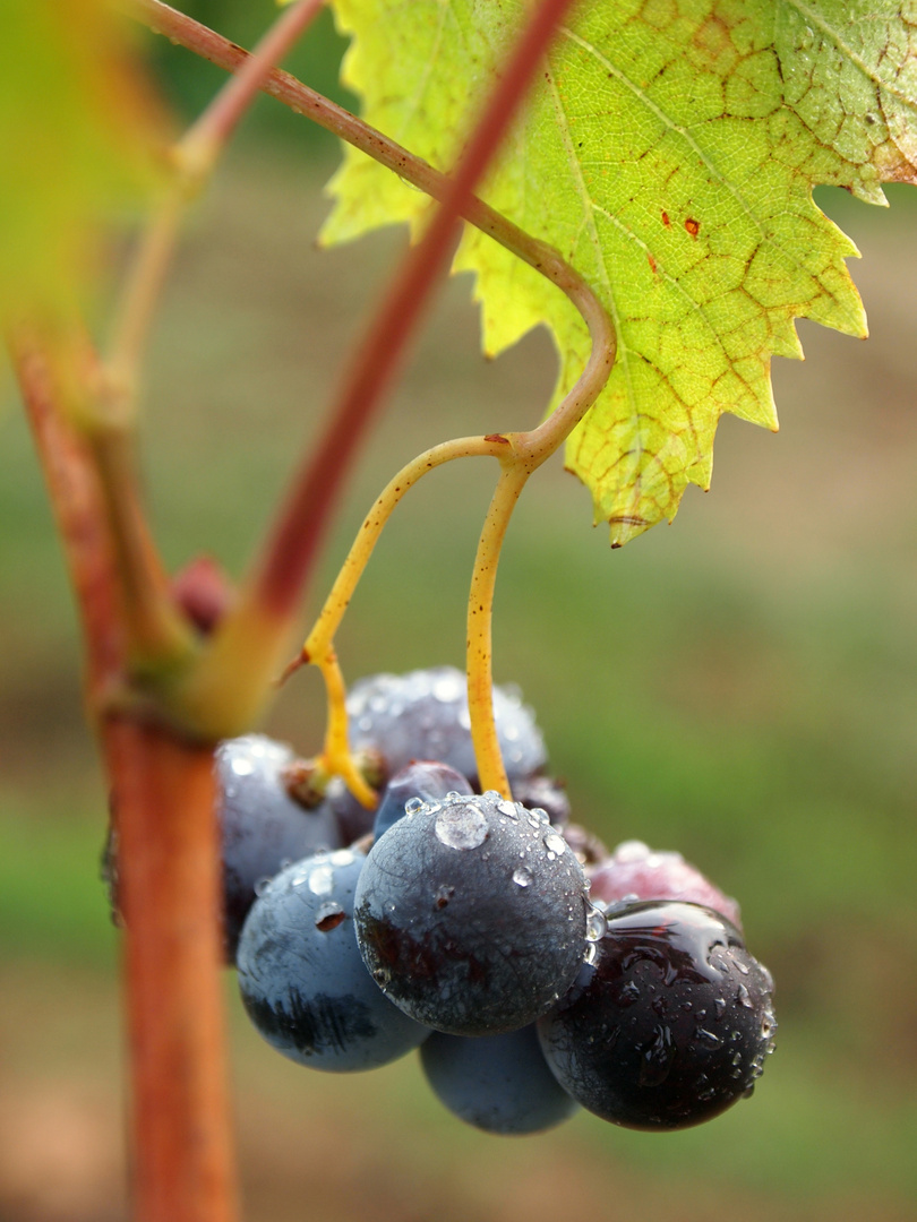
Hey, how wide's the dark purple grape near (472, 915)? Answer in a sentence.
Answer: It measures about 15 mm.
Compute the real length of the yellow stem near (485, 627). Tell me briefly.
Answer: Around 21 mm long.
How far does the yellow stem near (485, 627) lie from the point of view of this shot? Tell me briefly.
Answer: About 118 mm from the camera.
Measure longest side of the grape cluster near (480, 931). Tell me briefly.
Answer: Around 40 mm long.
